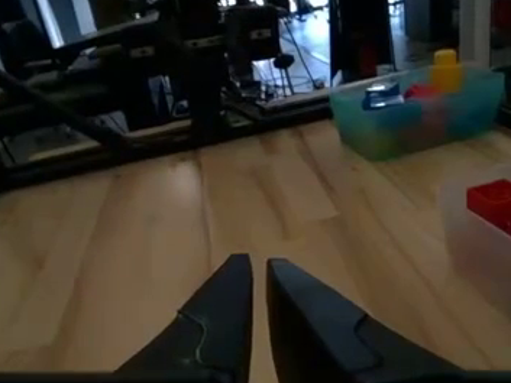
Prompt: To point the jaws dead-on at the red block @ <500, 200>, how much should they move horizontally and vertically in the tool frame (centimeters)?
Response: 20.0cm to the right / 7.2cm down

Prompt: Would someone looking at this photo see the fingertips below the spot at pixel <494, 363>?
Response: no

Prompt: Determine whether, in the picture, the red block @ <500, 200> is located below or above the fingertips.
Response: above

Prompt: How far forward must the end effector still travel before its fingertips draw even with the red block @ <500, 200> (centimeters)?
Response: ~23.2cm

